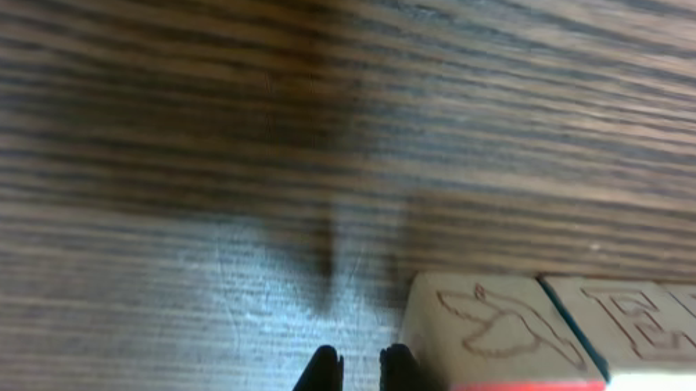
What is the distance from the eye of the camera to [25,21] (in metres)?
0.071

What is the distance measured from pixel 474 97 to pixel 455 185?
1.8 cm

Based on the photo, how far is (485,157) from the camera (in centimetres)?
8.8

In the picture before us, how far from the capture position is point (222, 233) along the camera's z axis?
9.2 cm

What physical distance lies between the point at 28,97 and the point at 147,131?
1.9cm

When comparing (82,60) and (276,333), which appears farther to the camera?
(276,333)

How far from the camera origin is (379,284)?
10.1 cm

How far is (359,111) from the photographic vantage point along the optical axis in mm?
82

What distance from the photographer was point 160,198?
87mm

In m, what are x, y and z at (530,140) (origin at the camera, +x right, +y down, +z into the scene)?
(0.035, -0.011, 0.087)

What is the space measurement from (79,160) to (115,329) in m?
0.042

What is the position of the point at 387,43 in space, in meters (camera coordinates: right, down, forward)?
(0.007, -0.026, 0.077)

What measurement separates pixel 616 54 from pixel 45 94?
0.327 feet

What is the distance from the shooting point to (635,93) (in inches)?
3.31

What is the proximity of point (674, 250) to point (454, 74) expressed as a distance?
2.79 inches

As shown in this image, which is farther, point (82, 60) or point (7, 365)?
point (7, 365)

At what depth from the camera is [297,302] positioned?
10.2 cm

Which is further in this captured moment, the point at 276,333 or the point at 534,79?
the point at 276,333

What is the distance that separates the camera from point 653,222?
0.323ft

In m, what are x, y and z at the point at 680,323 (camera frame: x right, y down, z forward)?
(0.071, 0.027, 0.093)
